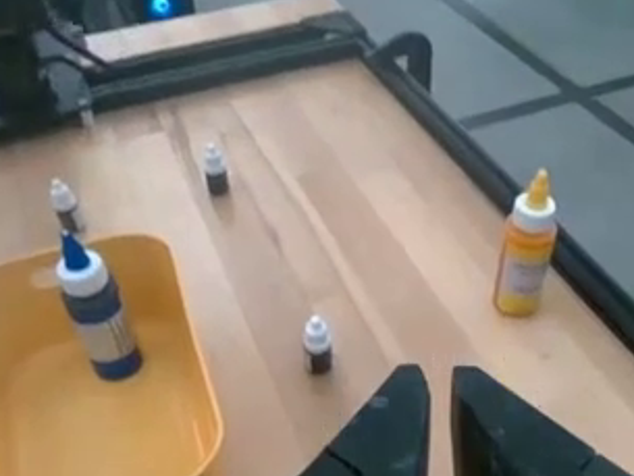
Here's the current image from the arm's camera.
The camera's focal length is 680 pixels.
Tell me how wide the yellow bottle at (531, 225) is. Tell me briefly.
Looks like 3.4cm.
what's the real distance the tray at (92, 452) to the small bottle at (92, 300)
Tell me briefly.
About 9.7cm apart.
